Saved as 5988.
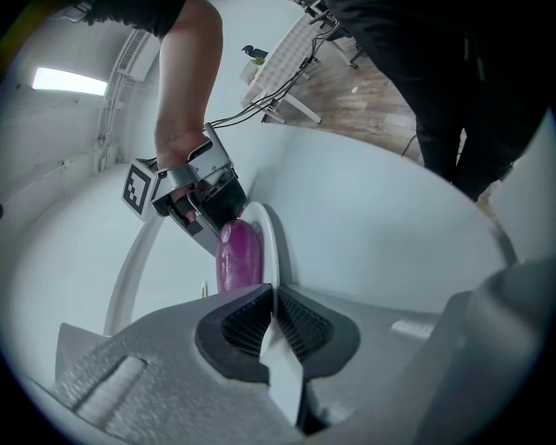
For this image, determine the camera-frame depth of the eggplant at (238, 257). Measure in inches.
Approximately 5.0 in.
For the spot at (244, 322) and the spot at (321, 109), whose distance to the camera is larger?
My answer is the spot at (321, 109).
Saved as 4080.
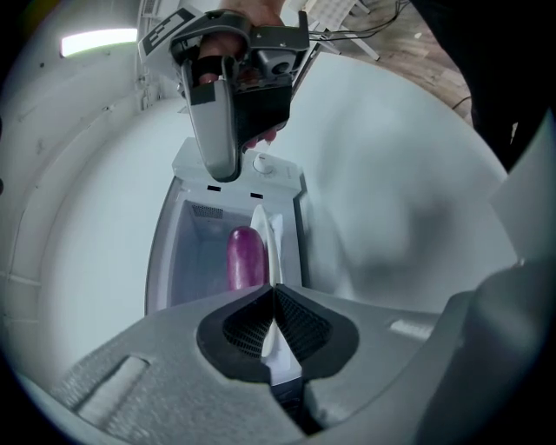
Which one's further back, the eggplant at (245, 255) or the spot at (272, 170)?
The spot at (272, 170), by depth.
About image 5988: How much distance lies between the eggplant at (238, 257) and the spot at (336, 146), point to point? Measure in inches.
Looks like 5.3 in.
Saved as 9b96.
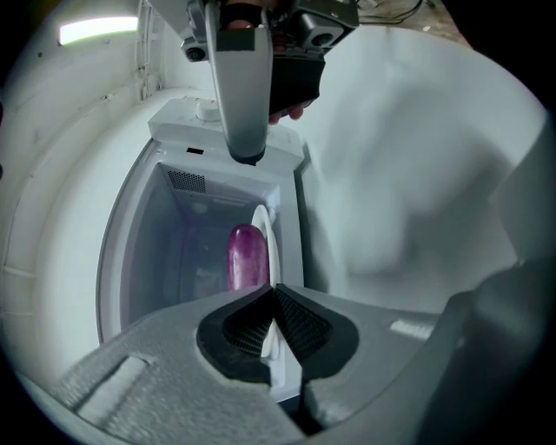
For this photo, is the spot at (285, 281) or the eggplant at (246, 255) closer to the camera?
The eggplant at (246, 255) is closest.
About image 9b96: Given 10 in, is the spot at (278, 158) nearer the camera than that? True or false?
true
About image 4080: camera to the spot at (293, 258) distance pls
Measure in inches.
9.4 in.
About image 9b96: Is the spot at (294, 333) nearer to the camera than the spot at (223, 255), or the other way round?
I'd say the spot at (294, 333).
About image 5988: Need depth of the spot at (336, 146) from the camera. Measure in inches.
It's about 3.6 in away.
